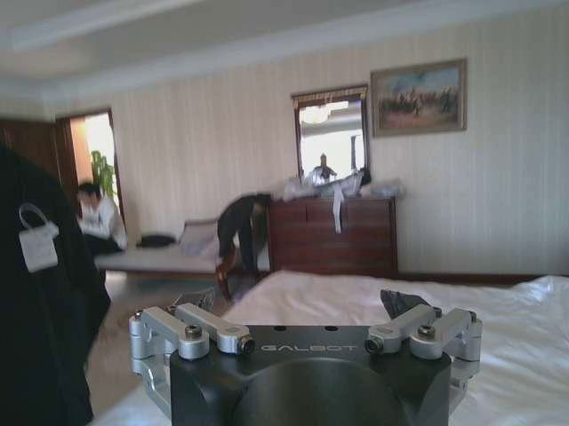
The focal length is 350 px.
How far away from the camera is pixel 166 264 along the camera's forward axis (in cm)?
336.4

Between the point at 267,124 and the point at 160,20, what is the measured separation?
132.7 cm

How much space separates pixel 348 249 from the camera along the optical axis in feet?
9.866

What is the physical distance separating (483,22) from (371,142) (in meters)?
1.317

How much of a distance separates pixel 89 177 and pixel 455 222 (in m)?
4.371

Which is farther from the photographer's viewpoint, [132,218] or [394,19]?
[132,218]

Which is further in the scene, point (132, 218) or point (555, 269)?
point (132, 218)

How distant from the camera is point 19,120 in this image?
4091 millimetres

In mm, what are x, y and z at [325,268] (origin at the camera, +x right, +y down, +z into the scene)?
(408, 469, 3097)

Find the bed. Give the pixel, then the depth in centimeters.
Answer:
[499, 328], 99.9 centimeters

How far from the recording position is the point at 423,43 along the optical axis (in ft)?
10.046

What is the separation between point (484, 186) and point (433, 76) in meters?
1.070

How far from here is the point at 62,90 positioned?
451.4 cm

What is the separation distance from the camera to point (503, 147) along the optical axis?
2.949 meters

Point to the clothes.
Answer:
[41,294]

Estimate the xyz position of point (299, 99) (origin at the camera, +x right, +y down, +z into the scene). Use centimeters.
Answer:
(19.1, -114.4, 343.3)

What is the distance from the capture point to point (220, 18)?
2.987 m

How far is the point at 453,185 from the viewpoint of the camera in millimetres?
3113
